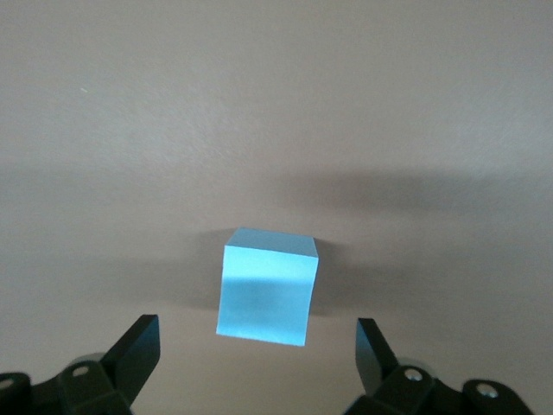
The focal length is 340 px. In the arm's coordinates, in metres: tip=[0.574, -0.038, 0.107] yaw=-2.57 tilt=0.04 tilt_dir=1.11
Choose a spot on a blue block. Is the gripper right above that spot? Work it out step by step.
Blue block: at (266, 290)
Spot straight below the gripper: (264, 307)
Gap right in the picture ≈ 0.002 m
Gap up in the picture ≈ 0.012 m
Picture right, in the arm's axes = (cos(yaw), sin(yaw)) = (cos(-2.57), sin(-2.57)) = (-0.841, -0.541)
Picture up, in the arm's axes = (-sin(yaw), cos(yaw)) = (0.541, -0.841)
Move = gap right × picture right + gap up × picture up = 0.002 × (-0.841, -0.541) + 0.012 × (0.541, -0.841) = (0.005, -0.011) m
Goal = tip + move = (0.574, -0.038) + (0.005, -0.011) = (0.579, -0.049) m
Length of the move = √(0.005² + (-0.011)²) = 0.012 m
Lined up (within 0.02 m)? 0.012 < 0.02, so yes
